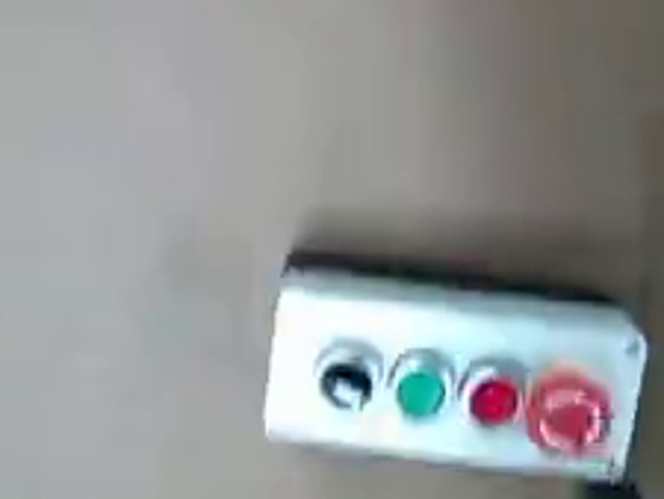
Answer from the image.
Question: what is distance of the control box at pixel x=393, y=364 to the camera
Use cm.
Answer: about 52.3 cm

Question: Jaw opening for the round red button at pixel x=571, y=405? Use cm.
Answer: about 3.8 cm

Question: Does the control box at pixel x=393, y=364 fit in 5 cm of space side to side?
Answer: no

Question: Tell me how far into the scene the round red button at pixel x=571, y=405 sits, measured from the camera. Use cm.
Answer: about 50.5 cm

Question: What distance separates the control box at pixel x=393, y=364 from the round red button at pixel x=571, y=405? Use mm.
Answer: about 80 mm

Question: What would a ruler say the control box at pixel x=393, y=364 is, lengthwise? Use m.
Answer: about 0.169 m

